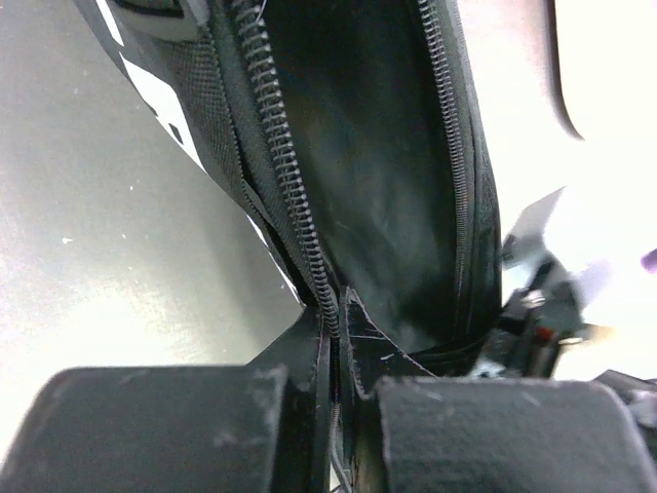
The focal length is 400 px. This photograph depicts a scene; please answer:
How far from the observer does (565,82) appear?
1.407 feet

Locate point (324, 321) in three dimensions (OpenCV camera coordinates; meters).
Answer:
(-0.002, 0.020, 0.108)

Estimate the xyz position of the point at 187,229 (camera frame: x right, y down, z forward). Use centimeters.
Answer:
(-9.1, -1.1, 24.8)

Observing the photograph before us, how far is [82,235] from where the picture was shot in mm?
218

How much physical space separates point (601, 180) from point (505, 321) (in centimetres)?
46.1

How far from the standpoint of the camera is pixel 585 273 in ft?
0.401

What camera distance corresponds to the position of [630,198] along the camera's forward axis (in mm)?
588

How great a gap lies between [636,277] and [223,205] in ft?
0.711

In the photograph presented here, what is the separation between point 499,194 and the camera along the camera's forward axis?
415mm

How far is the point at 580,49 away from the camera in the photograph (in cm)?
41.8

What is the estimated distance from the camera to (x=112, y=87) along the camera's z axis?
21.6 centimetres

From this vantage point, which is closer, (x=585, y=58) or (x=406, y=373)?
(x=406, y=373)

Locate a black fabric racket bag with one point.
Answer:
(380,174)

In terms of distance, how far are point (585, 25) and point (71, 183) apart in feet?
1.617

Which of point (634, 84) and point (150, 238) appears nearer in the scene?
point (150, 238)

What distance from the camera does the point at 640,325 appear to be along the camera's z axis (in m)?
0.121

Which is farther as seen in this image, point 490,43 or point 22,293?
point 490,43

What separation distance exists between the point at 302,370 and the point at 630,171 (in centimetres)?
67.6

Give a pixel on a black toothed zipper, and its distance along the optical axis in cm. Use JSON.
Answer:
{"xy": [274, 174], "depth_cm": 9.9}
